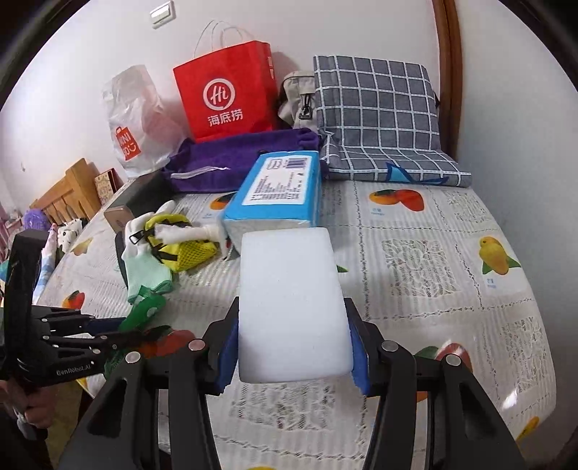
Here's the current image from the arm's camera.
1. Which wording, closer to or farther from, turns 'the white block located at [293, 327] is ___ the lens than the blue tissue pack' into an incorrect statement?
farther from
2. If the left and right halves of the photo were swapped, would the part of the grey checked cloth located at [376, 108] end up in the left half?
yes
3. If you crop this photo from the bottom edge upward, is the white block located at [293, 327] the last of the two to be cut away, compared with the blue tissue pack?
no
